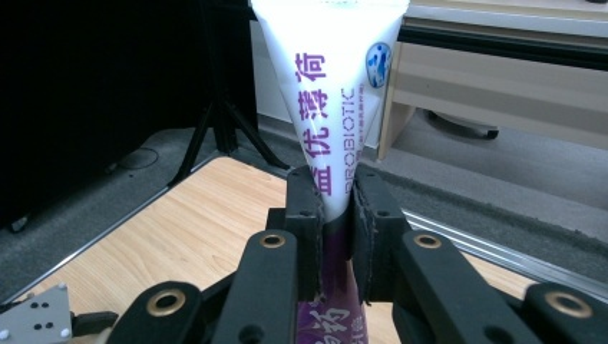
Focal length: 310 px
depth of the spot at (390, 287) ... 7.8 centimeters
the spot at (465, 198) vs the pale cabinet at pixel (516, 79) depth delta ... 25.8 centimeters
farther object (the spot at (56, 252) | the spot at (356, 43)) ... The spot at (56, 252)
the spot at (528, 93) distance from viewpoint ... 107.0 centimeters
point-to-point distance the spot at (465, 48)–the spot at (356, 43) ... 91.9 centimeters
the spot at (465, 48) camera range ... 82.9 centimeters
